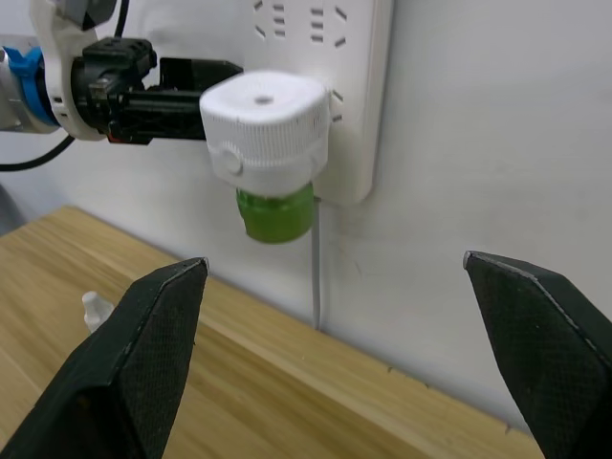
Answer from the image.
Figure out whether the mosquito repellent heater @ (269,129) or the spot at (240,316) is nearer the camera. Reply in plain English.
The mosquito repellent heater @ (269,129) is closest.
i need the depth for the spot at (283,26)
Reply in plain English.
It's about 20 cm away.
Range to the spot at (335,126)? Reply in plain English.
Somewhere near 21 cm.
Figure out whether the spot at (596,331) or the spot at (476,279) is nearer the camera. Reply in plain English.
The closer one is the spot at (596,331).
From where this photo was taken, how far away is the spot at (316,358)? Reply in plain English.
Maybe 34 cm.
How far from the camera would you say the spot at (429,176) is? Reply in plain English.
The spot at (429,176) sits about 23 cm away.
